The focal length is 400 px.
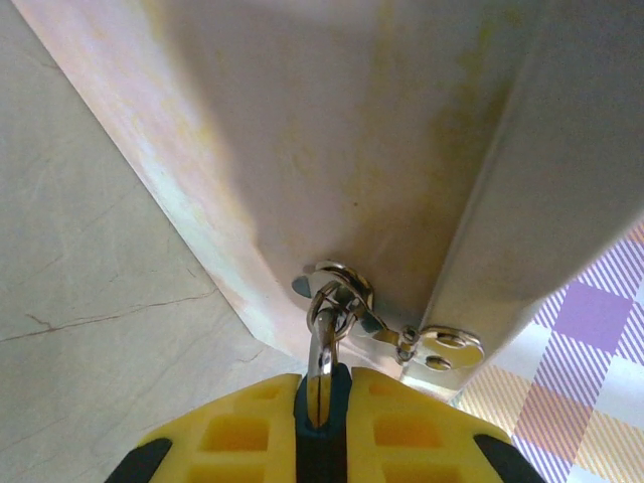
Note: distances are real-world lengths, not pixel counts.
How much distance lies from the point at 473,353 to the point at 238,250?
0.060 meters

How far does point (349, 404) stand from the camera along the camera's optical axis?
0.243 ft

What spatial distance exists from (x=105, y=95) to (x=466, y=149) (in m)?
0.063

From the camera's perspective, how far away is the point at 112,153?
8.4 centimetres

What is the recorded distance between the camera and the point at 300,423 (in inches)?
2.82

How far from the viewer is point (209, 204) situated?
3.47 inches

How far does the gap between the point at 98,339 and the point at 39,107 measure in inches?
2.27

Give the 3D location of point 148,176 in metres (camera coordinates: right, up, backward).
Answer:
(-0.039, 0.015, -0.091)

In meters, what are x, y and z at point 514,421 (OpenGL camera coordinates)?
(0.314, -0.282, -0.619)

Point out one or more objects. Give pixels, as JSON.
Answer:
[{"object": "metal ring", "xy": [334, 285]}]

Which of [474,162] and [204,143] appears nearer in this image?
[474,162]

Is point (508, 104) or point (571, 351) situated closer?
point (508, 104)

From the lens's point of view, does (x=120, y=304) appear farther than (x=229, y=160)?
Yes

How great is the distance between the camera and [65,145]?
7.4 centimetres

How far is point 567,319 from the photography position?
622 millimetres

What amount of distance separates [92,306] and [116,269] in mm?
10

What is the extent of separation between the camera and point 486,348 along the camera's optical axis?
0.079m

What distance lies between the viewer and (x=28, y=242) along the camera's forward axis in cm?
7.4
